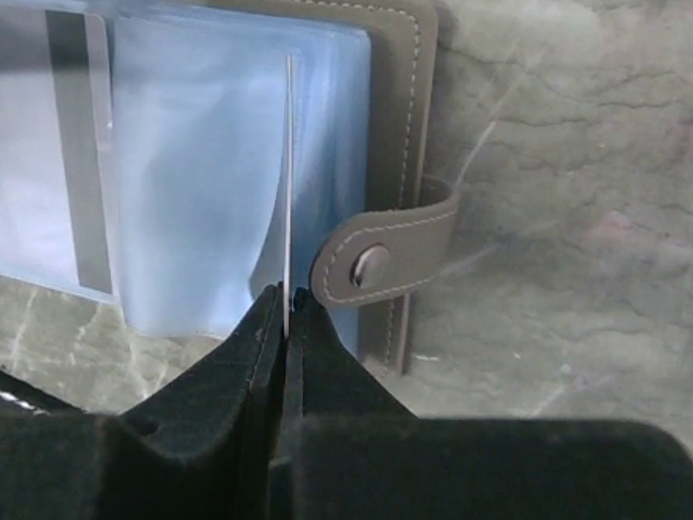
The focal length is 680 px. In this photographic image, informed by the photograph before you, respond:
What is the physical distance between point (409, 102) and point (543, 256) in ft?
0.158

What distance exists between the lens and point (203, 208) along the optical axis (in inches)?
7.04

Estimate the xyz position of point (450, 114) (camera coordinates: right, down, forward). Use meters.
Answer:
(0.024, -0.034, 0.156)

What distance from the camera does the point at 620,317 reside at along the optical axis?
161 millimetres

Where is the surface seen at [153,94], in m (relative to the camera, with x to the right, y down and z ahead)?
(-0.049, -0.042, 0.167)

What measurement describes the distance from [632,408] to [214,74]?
0.424 ft

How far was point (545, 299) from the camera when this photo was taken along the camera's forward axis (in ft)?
0.547

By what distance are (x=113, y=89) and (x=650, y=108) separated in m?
0.129

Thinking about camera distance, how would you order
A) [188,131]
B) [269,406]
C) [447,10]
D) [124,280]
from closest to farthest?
[269,406], [447,10], [188,131], [124,280]

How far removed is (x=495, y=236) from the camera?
165 millimetres

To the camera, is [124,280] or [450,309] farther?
[124,280]

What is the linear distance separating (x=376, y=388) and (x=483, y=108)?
85 mm

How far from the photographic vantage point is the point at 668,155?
0.142 m

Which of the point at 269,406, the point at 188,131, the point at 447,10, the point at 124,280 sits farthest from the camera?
the point at 124,280

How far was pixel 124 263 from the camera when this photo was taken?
0.644 feet

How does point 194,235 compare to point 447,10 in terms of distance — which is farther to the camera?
point 194,235

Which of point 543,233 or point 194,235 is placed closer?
point 543,233

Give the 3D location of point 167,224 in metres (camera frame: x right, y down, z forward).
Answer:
(-0.050, -0.010, 0.185)

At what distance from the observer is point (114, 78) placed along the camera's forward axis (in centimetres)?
17.0

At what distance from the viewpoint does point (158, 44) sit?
160 millimetres

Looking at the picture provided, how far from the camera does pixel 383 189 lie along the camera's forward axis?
0.553 ft

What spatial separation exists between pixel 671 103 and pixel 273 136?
8.6 centimetres

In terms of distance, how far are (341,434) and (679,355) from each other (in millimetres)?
148
